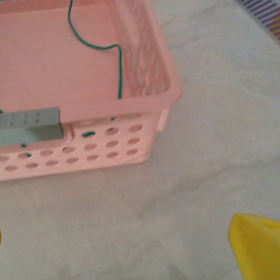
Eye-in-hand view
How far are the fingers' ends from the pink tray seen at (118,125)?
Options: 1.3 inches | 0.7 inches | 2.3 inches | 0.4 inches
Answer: 2.3 inches
